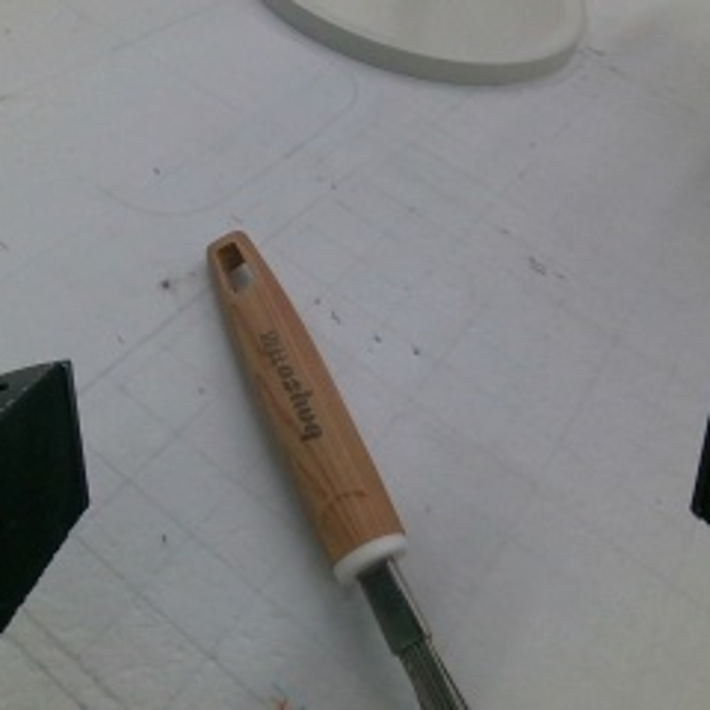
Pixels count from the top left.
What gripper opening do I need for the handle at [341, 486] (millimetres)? Approx. 22 mm
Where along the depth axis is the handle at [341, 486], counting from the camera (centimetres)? Approx. 16.6 cm
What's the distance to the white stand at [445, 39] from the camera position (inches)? Approx. 13.0 in
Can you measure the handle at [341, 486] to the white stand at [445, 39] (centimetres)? Approx. 26.2 cm
